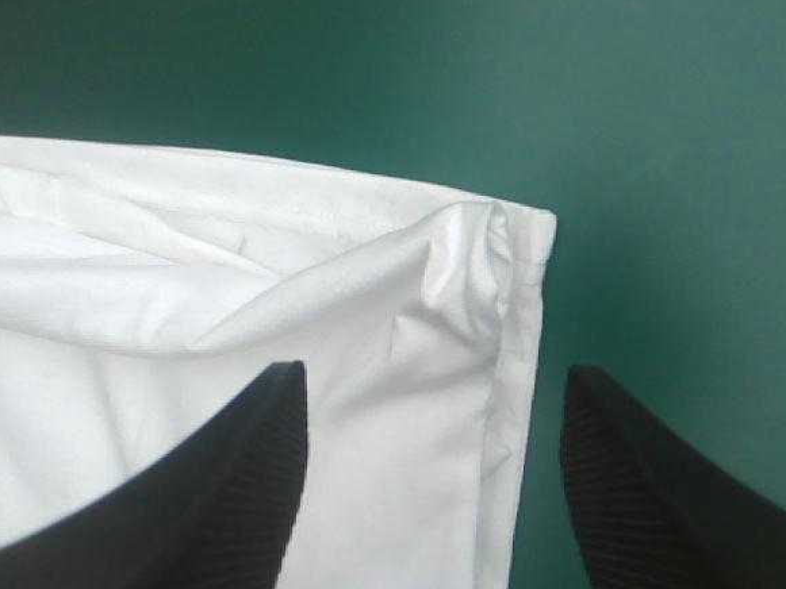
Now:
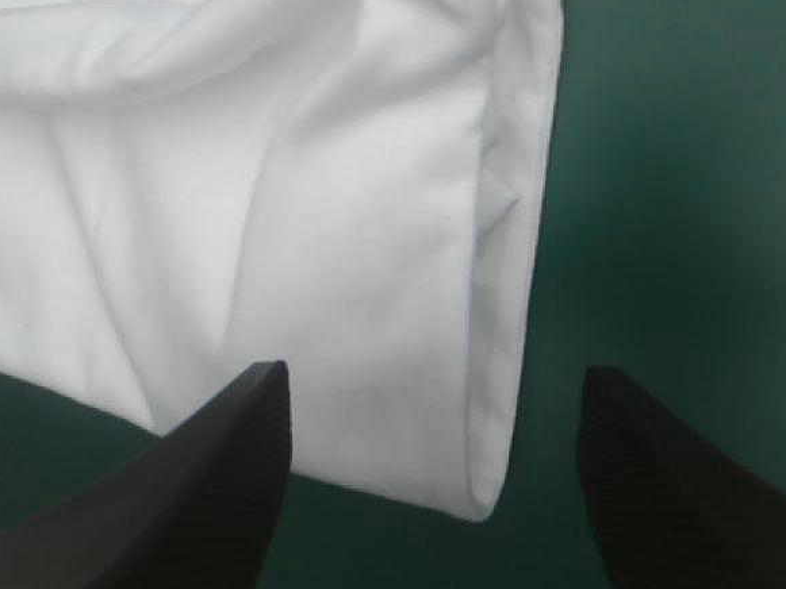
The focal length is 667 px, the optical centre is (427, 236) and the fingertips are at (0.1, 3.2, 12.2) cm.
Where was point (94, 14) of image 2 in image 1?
[155, 279]
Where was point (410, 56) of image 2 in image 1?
[436, 364]
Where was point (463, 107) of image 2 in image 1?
[472, 399]
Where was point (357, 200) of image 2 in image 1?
[387, 464]
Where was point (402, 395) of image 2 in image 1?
out of view
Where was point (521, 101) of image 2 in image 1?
[509, 366]
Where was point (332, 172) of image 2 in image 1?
[363, 444]
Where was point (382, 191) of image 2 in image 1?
[407, 459]
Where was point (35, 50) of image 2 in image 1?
[100, 306]
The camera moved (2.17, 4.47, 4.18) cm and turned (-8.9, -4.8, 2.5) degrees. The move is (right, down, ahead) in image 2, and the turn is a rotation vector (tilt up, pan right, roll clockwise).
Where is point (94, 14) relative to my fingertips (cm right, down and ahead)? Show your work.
Match in image 1: (155, 279)
Lens distortion: small
With the camera's turn undone = (155, 279) rotated by (8.9, 4.8, -2.5) degrees = (218, 186)
Disparity in y = 186 - 14 = 172 px
Pixels from centre = 186 - 236 = -50 px
Depth = (focal length · move down - pixels from centre · move ahead) / disparity = (667 · 4.47 - (-50) · 4.18) / 172 = (2981.49 - (-209)) / 172 = 3190.49 / 172 = 18.5 cm
Right of the camera = (x - centre x) · depth / focal length = (94 - 427) · 18.5 / 667 = -9.2 cm
Down from the camera = (y - centre y) · depth / focal length = (14 - 236) · 18.5 / 667 = -6.2 cm
Offset = (right, down, depth) - fingertips = (-9.2, -6.2, 18.5) - (0.1, 3.2, 12.2) = (-9.3, -9.4, 6.3) cm
Would closing now pinch that exact spot? no
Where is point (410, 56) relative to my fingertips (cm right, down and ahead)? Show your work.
Match in image 1: (436, 364)
Lens distortion: small
With the camera's turn undone = (436, 364) rotated by (8.9, 4.8, -2.5) degrees = (495, 257)
Disparity in y = 257 - 56 = 201 px
Pixels from centre = 257 - 236 = 21 px
Depth = (focal length · move down - pixels from centre · move ahead) / disparity = (667 · 4.47 - 21 · 4.18) / 201 = (2981.49 - 87.78) / 201 = 2893.71 / 201 = 14.4 cm
Right of the camera = (x - centre x) · depth / focal length = (410 - 427) · 14.4 / 667 = -0.4 cm
Down from the camera = (y - centre y) · depth / focal length = (56 - 236) · 14.4 / 667 = -3.9 cm
Offset = (right, down, depth) - fingertips = (-0.4, -3.9, 14.4) - (0.1, 3.2, 12.2) = (-0.5, -7.1, 2.2) cm
Would closing now pinch that exact spot? no
